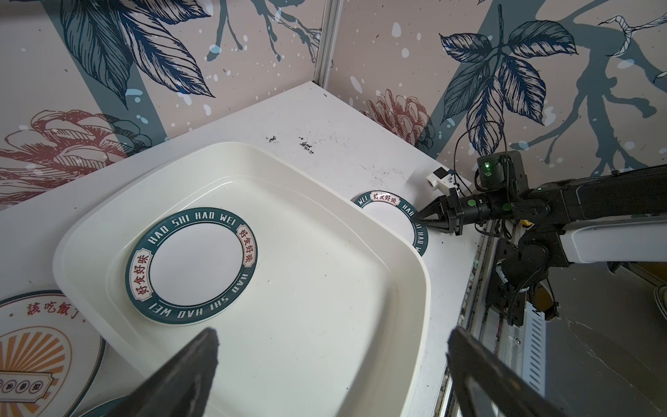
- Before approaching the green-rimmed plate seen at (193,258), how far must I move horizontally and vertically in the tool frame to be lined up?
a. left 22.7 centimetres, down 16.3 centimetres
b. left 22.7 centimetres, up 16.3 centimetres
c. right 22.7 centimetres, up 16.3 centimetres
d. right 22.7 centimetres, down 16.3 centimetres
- a
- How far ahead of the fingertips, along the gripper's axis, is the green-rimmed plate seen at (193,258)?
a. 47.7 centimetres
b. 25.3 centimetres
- b
